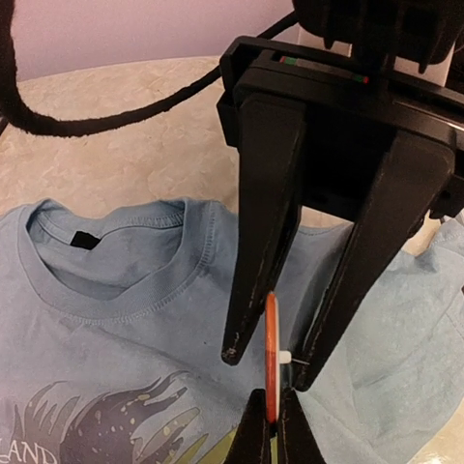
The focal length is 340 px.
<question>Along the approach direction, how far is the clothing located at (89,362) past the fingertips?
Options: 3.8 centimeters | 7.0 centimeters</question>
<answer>7.0 centimeters</answer>
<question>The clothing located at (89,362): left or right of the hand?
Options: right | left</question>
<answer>left</answer>
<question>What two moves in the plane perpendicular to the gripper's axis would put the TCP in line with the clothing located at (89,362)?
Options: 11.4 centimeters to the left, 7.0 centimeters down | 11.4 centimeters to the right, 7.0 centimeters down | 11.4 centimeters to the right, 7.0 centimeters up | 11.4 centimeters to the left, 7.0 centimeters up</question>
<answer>11.4 centimeters to the left, 7.0 centimeters down</answer>
